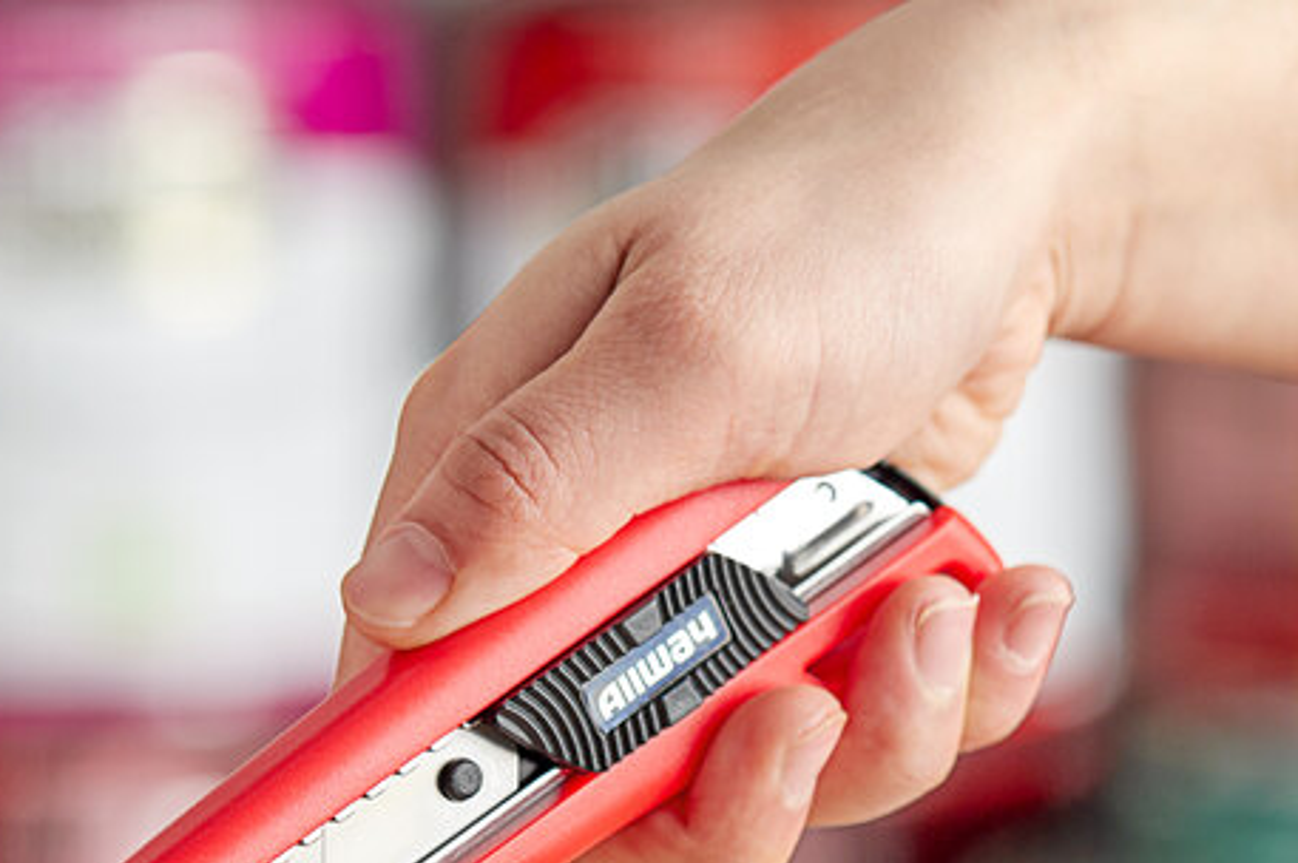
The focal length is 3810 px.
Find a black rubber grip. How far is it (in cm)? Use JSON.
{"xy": [649, 665], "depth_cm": 56.0}
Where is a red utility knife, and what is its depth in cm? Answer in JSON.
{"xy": [396, 827], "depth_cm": 52.9}
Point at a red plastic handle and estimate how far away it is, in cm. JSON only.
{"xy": [433, 713], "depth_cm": 53.4}
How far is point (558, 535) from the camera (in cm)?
55.0
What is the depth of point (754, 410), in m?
0.583
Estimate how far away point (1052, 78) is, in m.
0.641
